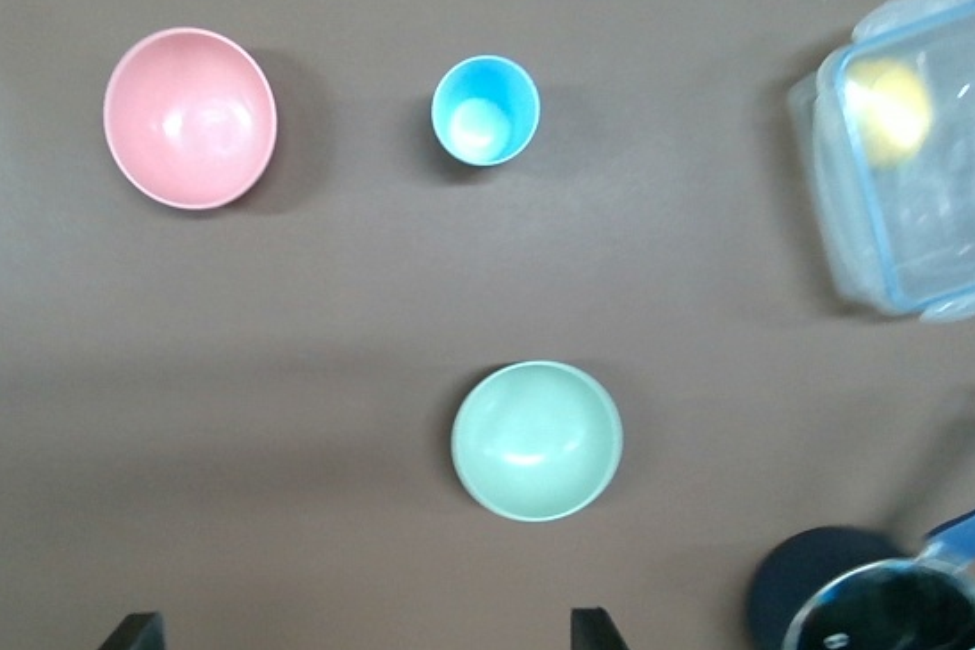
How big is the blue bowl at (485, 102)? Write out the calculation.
Actual size: about 8.6 cm
Edge pixels: (485, 56), (485, 164)
Apparent size = 164 - 56 = 108 px
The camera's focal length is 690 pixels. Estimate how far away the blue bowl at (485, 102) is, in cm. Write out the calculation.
Depth = focal length * actual size / apparent size = 690 * 8.6 / 108 = 54.9 cm
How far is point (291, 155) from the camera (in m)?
0.583
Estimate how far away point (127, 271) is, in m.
0.603
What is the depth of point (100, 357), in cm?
61.6
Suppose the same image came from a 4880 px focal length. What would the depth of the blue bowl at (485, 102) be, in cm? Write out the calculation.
Depth = focal length * actual size / apparent size = 4880 * 8.6 / 108 = 388.6 cm
